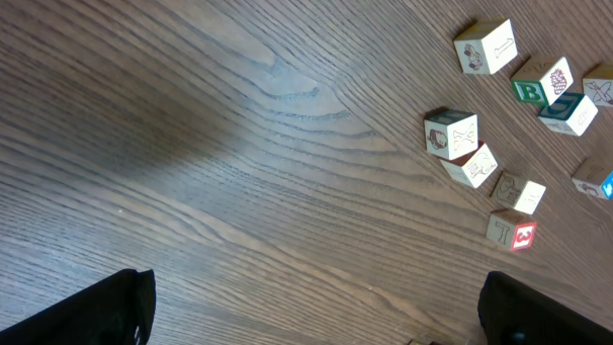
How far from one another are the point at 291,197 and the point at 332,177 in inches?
1.46

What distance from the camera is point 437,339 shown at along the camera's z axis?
388 mm

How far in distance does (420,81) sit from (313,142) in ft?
0.339

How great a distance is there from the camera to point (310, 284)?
0.966ft

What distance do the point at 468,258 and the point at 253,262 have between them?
9.56 inches

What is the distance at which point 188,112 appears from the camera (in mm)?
214

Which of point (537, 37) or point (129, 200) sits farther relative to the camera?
point (537, 37)

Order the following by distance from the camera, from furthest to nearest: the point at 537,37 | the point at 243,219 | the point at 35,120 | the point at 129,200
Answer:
1. the point at 537,37
2. the point at 243,219
3. the point at 129,200
4. the point at 35,120

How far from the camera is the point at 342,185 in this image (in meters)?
0.274

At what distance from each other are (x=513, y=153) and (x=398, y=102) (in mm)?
158

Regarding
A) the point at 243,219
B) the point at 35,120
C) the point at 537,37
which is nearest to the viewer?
the point at 35,120

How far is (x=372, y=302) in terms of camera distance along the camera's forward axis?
0.329m

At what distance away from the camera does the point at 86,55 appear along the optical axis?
0.185 metres

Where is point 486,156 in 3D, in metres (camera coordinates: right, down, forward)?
(0.153, -0.014, 0.280)

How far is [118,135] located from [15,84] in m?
0.055

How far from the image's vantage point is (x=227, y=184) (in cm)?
23.8

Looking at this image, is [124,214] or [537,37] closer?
[124,214]

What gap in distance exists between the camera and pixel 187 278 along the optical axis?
0.824 feet

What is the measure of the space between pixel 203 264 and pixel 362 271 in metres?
0.147

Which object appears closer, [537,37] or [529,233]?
[537,37]

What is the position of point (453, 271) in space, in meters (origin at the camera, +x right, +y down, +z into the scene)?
(0.162, 0.109, 0.360)

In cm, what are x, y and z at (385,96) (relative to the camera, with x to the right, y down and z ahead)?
(6.3, -6.0, 26.2)

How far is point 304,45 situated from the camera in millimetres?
227
